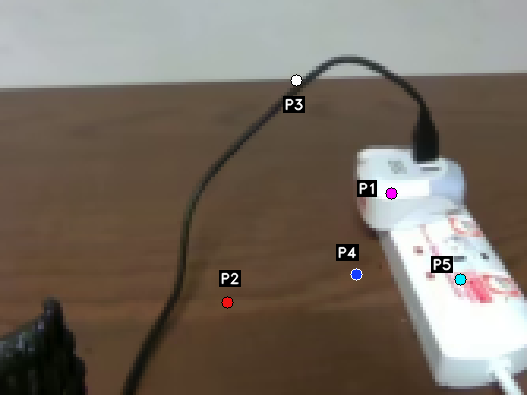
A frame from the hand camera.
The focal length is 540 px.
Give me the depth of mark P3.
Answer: Approximately 0.611 m
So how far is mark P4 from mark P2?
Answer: Approximately 0.083 m
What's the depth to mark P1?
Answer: Approximately 0.334 m
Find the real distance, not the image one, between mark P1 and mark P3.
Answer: Approximately 0.310 m
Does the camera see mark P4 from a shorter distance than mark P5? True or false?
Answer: False
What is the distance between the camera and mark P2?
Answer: Approximately 0.335 m
